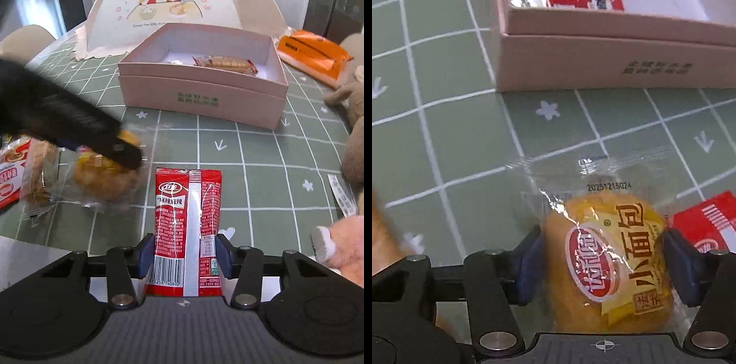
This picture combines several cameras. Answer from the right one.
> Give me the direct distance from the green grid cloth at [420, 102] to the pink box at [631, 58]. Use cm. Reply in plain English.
Estimated: 12.6 cm.
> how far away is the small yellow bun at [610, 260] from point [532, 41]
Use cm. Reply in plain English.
The distance is about 11.1 cm.
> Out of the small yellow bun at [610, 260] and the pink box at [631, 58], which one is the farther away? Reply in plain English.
The pink box is further.
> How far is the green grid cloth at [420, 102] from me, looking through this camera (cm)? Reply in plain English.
19.8 cm or so.
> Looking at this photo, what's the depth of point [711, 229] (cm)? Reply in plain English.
That's 19.3 cm.
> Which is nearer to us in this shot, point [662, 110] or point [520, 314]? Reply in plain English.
Point [520, 314] is closest.
